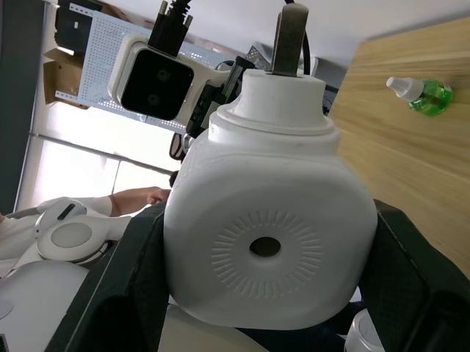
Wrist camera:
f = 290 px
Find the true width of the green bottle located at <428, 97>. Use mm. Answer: About 38mm
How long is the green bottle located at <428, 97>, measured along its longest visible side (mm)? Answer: About 82mm
